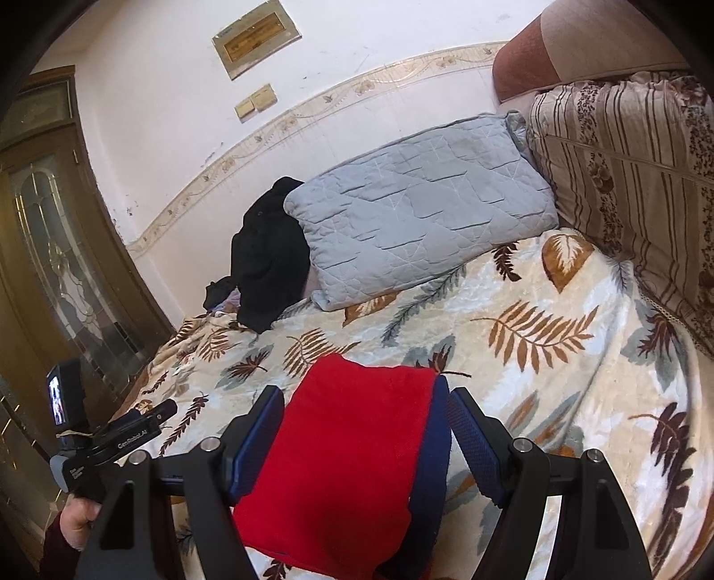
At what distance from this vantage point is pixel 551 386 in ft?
0.773

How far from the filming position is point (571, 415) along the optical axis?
19.2cm

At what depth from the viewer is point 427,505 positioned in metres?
0.172

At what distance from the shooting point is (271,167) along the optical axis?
0.880 metres

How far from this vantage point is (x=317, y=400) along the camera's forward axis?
322 mm

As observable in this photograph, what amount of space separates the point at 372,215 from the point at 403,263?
0.425 ft

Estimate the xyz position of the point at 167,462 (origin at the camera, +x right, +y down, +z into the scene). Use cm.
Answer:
(-6.4, 4.8, 6.3)

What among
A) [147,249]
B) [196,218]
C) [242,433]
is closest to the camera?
[242,433]

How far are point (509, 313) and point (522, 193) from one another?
29.1 cm

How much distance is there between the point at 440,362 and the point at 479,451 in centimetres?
28.9

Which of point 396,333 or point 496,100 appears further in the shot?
point 496,100

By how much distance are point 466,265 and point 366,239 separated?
20.7cm

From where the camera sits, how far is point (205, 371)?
0.622 meters

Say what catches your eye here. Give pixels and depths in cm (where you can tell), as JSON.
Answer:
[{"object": "striped cushion", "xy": [625, 179]}, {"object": "red garment", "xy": [348, 460], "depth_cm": 22.6}]

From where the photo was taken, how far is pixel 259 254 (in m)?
0.752

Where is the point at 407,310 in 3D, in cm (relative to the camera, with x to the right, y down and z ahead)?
(8.1, -0.6, 49.0)

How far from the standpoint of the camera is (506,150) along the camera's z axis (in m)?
0.472

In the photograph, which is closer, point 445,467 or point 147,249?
point 445,467
